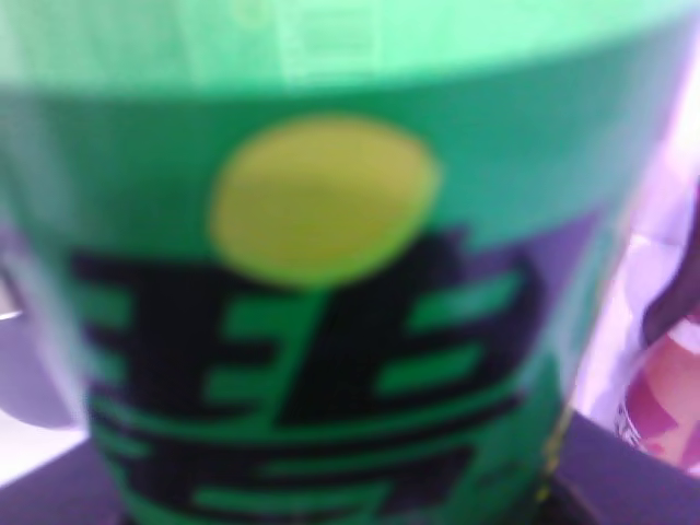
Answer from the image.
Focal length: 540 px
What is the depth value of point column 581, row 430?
~74 millimeters
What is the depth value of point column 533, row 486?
~62 millimeters
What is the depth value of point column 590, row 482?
~61 millimeters
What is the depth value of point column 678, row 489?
~59 millimeters
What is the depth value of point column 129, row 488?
~61 millimeters
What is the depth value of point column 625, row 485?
~61 millimeters
